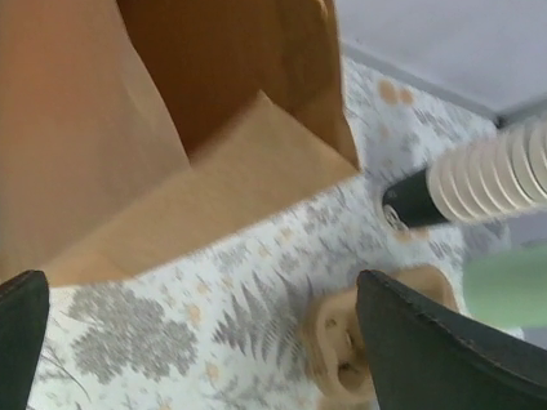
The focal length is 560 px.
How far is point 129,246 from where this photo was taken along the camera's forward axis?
336 millimetres

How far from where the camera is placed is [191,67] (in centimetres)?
38.9

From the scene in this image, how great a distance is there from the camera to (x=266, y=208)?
0.30m

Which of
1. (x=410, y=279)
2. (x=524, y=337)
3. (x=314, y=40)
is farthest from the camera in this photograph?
(x=524, y=337)

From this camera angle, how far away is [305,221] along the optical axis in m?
0.66

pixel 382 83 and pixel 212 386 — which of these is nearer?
pixel 212 386

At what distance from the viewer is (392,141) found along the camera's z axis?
0.79 metres

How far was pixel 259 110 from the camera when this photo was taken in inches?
9.24

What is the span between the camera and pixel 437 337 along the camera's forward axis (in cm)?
10.0

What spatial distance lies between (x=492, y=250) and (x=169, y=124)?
2.464 feet

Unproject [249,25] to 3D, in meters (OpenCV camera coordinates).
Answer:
(-0.015, -0.107, 0.329)

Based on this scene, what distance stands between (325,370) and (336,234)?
0.621ft

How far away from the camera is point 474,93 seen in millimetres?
949

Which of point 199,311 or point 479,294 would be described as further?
point 479,294

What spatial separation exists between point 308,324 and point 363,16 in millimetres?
424

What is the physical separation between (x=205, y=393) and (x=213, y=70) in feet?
1.02

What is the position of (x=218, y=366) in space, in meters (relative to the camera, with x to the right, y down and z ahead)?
(-0.054, 0.157, 0.536)
